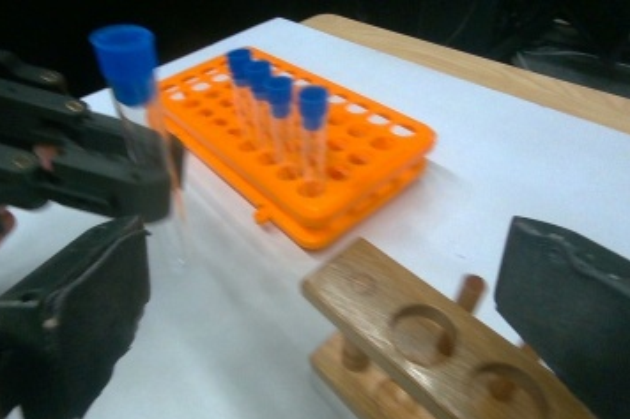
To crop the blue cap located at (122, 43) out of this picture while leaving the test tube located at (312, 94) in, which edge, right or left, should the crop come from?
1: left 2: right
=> 1
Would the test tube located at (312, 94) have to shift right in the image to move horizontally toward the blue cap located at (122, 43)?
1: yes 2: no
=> 2
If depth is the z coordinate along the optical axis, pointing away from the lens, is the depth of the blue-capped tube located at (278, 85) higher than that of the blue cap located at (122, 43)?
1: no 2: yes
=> 2
